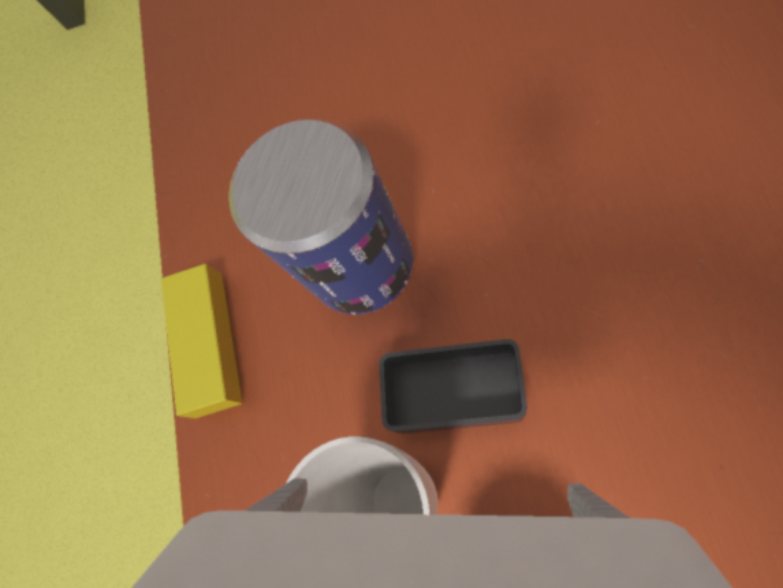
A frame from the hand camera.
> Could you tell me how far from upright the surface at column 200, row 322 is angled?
90°
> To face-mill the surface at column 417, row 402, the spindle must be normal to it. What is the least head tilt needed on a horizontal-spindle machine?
90°
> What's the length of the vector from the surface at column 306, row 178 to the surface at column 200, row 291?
14.3 cm
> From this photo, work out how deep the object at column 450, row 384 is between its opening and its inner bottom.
2.4 cm
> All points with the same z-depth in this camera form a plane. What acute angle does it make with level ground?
24°
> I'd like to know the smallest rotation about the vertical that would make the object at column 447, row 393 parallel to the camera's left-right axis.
3°
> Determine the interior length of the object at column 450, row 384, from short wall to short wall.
7.8 cm
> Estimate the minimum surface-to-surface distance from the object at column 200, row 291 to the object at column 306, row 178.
6.3 cm
